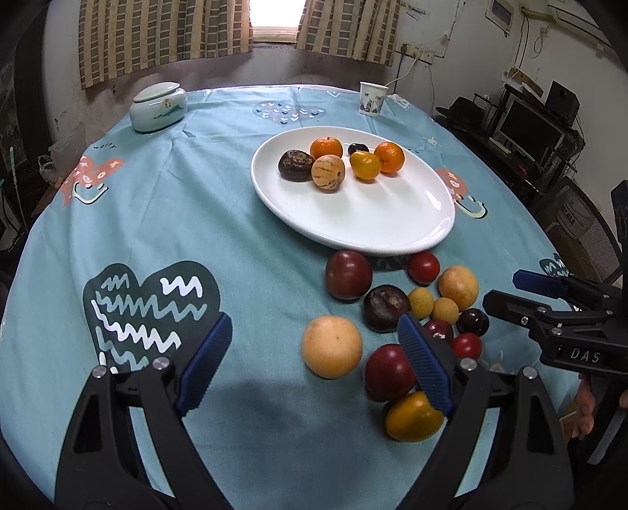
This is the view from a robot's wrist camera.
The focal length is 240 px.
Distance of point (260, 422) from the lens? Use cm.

12.9

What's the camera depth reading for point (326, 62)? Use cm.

91.7

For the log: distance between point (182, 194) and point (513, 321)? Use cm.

34.8

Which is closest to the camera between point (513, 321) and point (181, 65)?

point (513, 321)

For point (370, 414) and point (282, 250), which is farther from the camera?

point (282, 250)

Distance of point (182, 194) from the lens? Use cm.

26.0

